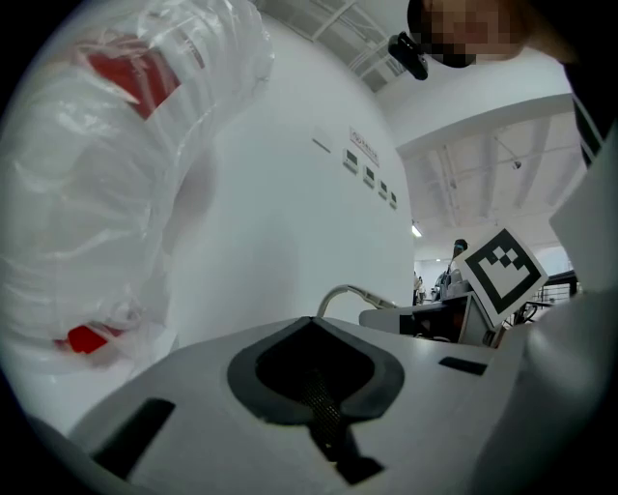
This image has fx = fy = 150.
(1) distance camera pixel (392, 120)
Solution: Depth: 111.9 cm.
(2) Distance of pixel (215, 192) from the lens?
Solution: About 26.0 cm.
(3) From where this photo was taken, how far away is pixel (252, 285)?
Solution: Somewhere near 28.5 cm.
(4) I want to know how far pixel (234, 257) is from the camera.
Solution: It's roughly 27.1 cm from the lens.
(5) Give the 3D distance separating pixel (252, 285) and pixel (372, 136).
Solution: About 106.5 cm, straight-line.
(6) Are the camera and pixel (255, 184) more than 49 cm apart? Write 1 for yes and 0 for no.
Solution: 0
